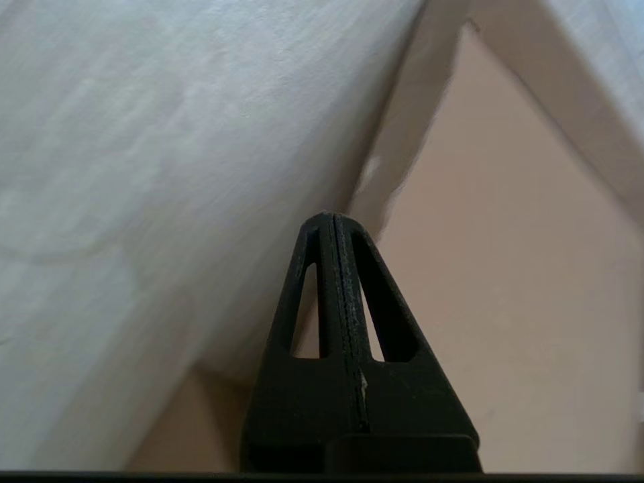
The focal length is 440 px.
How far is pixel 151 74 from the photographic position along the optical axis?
0.230m

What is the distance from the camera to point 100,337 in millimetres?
245

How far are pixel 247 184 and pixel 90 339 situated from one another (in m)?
0.130

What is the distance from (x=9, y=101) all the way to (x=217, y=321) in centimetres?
16.6

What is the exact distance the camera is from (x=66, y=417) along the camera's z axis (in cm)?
24.5

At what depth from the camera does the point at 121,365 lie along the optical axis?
0.254 m

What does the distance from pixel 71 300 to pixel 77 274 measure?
0.016 meters

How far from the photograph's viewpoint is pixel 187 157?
248mm

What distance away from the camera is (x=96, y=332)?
0.799ft

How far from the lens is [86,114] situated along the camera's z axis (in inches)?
8.68

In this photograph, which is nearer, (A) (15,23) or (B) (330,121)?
(A) (15,23)

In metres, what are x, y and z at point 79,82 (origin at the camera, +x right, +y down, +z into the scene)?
(-0.126, -0.083, 0.217)

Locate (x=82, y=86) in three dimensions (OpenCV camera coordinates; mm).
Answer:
(-125, -81, 217)

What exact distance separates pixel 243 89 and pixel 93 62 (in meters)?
0.081

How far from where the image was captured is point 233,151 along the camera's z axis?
0.850 ft

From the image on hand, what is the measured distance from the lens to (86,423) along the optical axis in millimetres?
252

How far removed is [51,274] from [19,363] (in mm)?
54

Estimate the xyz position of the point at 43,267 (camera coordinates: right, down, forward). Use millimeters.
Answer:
(-152, 14, 225)

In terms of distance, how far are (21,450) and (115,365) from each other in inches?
2.76
